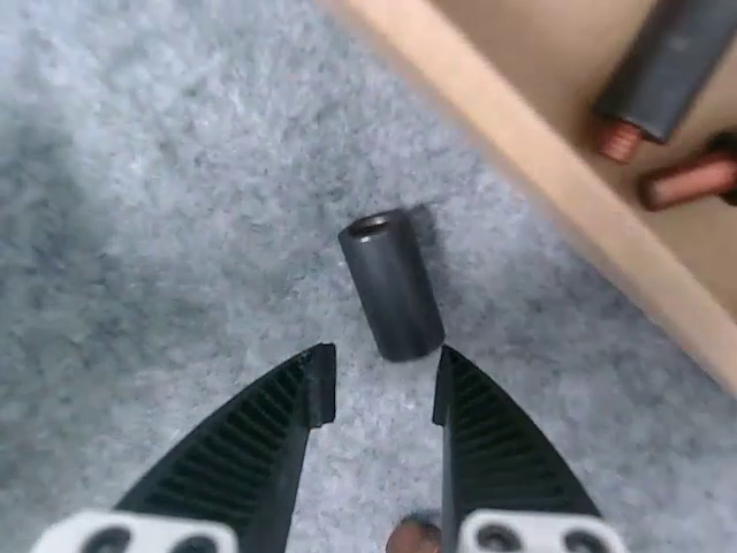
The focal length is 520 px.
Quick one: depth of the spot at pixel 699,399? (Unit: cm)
That's 15.4 cm.
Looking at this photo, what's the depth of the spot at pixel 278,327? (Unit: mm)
Estimated at 144 mm.
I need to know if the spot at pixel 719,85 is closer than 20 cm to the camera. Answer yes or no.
yes
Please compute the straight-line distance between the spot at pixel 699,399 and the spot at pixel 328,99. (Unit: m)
0.136 m or so.
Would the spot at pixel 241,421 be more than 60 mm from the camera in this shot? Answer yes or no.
yes
